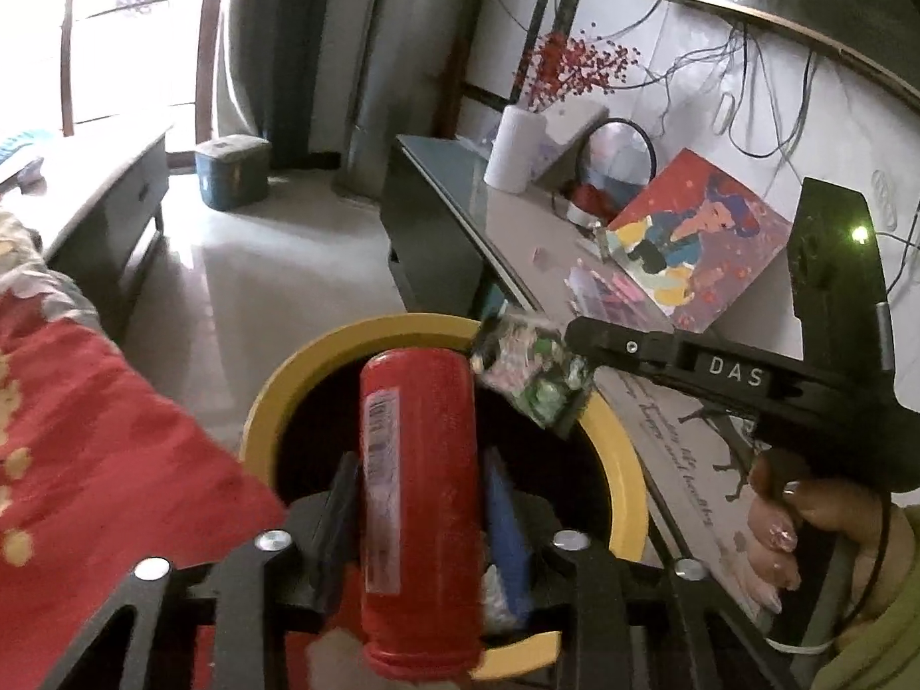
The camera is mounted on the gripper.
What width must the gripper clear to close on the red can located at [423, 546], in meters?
0.031
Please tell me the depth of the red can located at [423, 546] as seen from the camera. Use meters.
0.095
